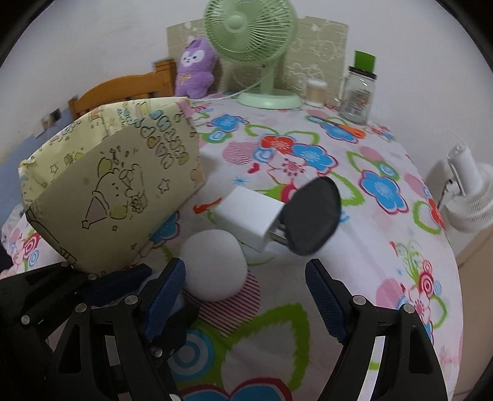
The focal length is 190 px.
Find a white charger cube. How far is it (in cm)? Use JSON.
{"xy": [250, 216], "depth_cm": 14.6}
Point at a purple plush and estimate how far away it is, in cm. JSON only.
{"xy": [195, 71], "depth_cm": 43.9}
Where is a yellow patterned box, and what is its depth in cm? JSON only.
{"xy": [116, 184], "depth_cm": 10.5}
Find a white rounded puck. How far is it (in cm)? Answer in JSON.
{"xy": [215, 265], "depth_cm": 12.5}
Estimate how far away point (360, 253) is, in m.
0.15
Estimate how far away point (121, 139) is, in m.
0.10
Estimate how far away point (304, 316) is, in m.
0.12
